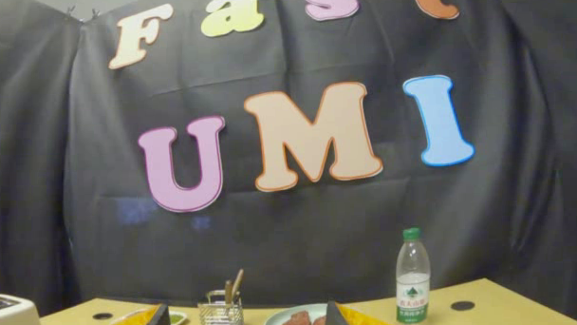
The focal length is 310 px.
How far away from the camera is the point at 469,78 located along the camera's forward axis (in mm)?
876

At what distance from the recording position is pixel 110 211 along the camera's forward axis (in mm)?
925

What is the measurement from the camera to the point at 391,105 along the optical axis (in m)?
0.897

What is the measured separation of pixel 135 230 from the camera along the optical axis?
2.968 ft

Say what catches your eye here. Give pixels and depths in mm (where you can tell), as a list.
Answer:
- wire holder (219, 318)
- water bottle (411, 277)
- green dish (177, 318): 632 mm

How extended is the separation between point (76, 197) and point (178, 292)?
0.552m

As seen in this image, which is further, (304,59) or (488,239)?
(304,59)

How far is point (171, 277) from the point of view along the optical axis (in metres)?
0.865

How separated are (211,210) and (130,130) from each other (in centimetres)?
44.5

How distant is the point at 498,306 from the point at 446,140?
55.1cm

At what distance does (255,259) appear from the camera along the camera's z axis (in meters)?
0.852

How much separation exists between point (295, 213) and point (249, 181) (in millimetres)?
173

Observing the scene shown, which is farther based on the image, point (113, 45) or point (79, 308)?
point (113, 45)

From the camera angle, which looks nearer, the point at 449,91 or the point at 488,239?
the point at 488,239

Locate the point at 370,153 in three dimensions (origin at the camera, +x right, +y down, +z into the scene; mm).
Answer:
(236, -32, 873)

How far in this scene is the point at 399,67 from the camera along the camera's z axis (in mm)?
917

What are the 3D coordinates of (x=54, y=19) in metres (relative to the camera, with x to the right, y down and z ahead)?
(-1.027, -0.799, 0.977)

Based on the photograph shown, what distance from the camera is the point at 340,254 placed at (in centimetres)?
83.0
